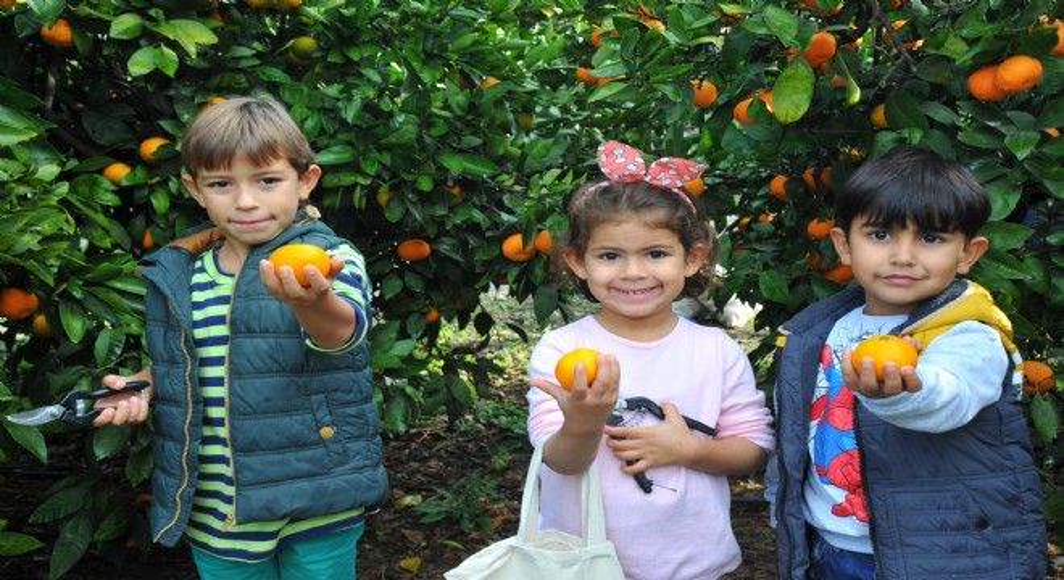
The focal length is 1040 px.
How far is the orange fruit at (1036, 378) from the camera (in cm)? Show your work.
Edge pixels: (1032, 360), (1032, 395)
Real size: about 7.6 cm
Apparent size = 395 - 360 = 35 px
Distance = focal length * real size / apparent size = 1040 * 7.6 / 35 = 225.8 cm
